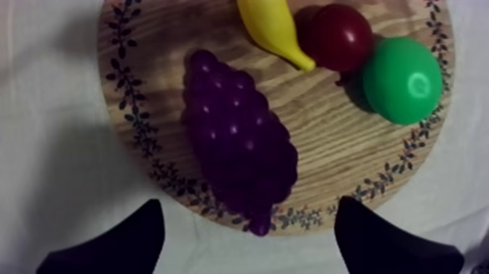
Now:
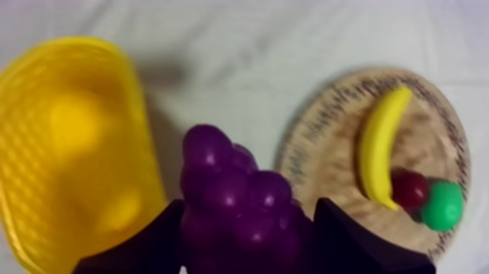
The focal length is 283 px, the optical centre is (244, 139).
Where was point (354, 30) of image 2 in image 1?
out of view
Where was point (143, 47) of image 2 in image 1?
out of view
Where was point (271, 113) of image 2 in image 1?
out of view
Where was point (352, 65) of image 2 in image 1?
out of view
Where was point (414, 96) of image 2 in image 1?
out of view
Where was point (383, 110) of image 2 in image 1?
out of view
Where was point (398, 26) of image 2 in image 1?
out of view
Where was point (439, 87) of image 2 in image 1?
out of view
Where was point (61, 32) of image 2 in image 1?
out of view
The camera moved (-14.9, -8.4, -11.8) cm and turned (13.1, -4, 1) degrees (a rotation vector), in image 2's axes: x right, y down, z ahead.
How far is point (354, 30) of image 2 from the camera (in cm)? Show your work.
Same point in image 1: out of view, so can't triangulate
Depth ≈ 34.4 cm
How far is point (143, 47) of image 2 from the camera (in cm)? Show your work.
Same point in image 1: out of view, so can't triangulate
Depth ≈ 33.3 cm
